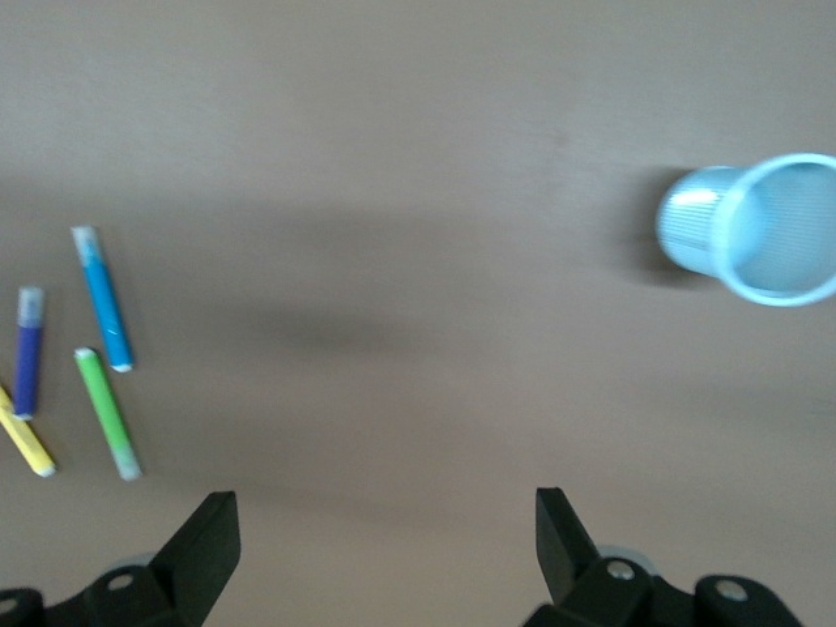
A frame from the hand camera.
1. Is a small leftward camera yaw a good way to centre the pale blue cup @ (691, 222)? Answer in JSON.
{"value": "no"}
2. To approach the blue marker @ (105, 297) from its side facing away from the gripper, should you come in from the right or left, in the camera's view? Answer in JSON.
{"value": "left"}
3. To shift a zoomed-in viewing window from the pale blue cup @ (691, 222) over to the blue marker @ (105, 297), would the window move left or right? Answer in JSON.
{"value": "left"}
